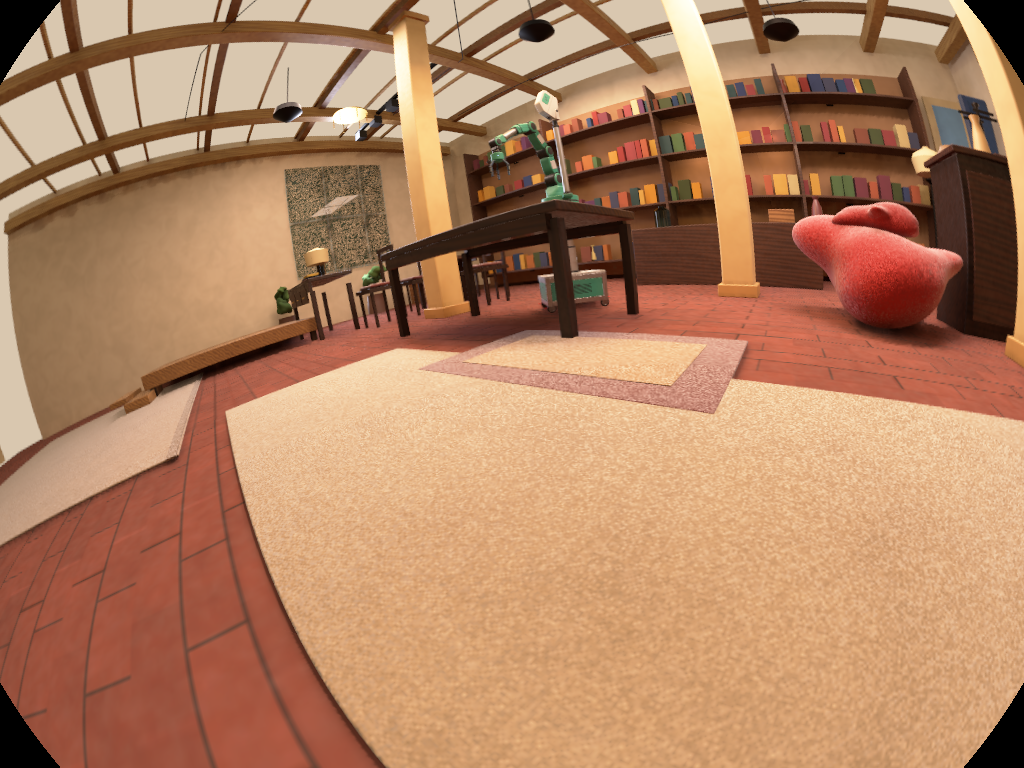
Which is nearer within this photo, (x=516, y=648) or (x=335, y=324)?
(x=516, y=648)

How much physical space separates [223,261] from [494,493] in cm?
741.1

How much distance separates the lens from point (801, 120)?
302.0 cm

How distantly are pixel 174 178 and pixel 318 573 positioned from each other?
8068 millimetres

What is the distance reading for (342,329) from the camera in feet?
16.808

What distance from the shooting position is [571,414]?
0.964 metres

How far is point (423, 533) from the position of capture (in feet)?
1.886

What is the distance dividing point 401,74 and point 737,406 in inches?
190.74

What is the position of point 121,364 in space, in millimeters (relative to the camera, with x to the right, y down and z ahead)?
(-7032, -351, 3635)

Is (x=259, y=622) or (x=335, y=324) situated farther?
(x=335, y=324)

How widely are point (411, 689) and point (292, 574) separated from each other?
322 millimetres

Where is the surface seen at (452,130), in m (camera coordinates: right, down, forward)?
(-1.390, -5.924, 6.817)

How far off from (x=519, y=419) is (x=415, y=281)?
412.7cm

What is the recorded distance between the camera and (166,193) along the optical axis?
3.718 m

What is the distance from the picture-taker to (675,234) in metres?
4.085

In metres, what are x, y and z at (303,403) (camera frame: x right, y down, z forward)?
(-0.964, 0.090, 1.458)

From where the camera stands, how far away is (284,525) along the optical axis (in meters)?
0.609

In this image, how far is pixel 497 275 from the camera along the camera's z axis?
8.315 meters

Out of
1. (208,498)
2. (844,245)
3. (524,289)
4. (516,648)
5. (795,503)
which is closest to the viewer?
(516,648)

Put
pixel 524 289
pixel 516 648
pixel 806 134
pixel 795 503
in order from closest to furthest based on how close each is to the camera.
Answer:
1. pixel 516 648
2. pixel 795 503
3. pixel 806 134
4. pixel 524 289

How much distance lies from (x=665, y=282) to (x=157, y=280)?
8573mm

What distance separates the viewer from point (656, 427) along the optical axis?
0.813 m

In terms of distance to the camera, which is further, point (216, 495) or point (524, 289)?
point (524, 289)
